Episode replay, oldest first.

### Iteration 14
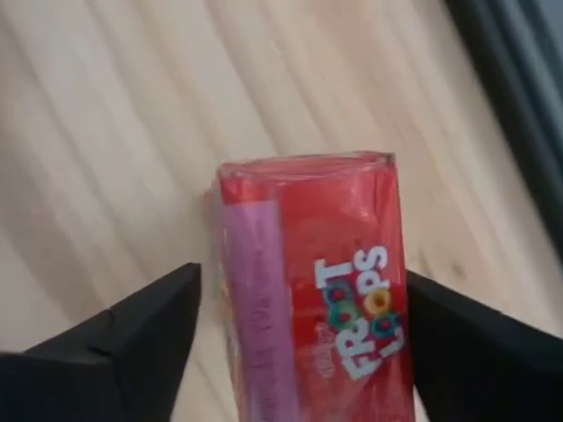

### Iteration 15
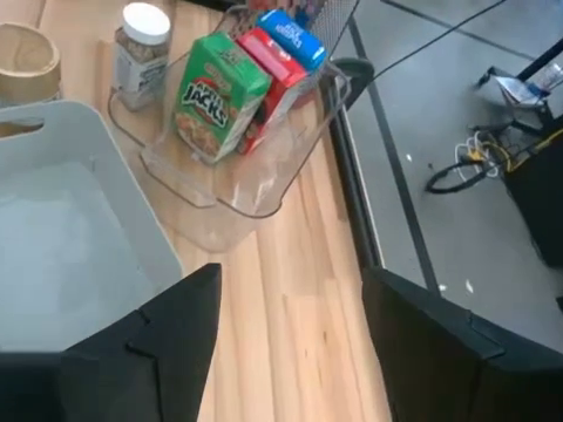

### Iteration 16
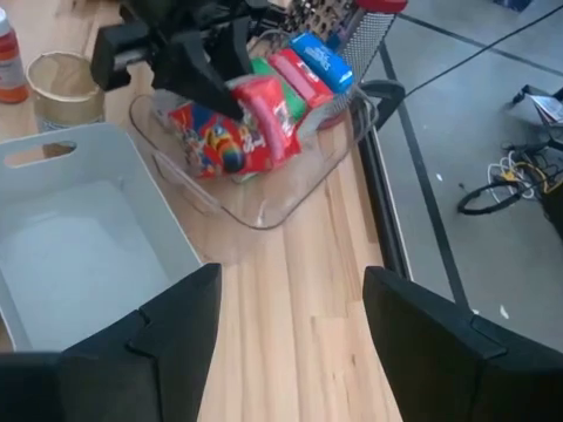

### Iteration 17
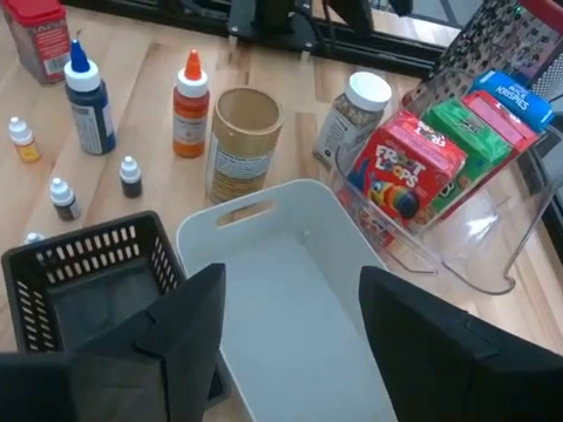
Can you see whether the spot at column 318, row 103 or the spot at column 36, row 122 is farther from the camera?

The spot at column 318, row 103

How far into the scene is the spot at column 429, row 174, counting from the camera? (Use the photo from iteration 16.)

~199.8 cm

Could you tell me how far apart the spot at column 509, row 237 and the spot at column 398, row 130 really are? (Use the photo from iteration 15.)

~83.0 cm

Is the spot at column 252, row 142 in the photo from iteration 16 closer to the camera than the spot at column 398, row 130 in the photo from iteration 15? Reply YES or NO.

YES

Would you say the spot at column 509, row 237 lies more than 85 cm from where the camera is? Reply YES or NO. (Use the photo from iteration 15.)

YES

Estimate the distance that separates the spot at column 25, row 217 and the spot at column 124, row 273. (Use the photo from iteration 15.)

~10.1 cm

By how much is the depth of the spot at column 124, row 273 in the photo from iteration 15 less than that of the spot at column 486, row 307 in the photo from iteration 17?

5.4 cm

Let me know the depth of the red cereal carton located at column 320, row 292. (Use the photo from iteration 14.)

~8.9 cm

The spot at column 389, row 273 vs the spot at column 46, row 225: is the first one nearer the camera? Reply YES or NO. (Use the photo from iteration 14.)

YES

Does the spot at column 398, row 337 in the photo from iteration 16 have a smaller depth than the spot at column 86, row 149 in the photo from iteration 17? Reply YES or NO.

YES

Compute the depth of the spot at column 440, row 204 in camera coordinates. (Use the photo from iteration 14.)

~22.9 cm

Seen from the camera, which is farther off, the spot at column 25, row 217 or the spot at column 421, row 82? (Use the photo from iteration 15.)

The spot at column 421, row 82

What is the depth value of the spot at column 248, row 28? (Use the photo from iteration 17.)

~52.9 cm

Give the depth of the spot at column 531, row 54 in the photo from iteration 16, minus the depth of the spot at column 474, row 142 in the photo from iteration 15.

100.2 cm

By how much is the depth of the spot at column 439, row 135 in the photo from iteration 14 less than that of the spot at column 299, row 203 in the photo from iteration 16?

24.8 cm

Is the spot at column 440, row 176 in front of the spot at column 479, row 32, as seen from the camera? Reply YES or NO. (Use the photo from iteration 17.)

YES

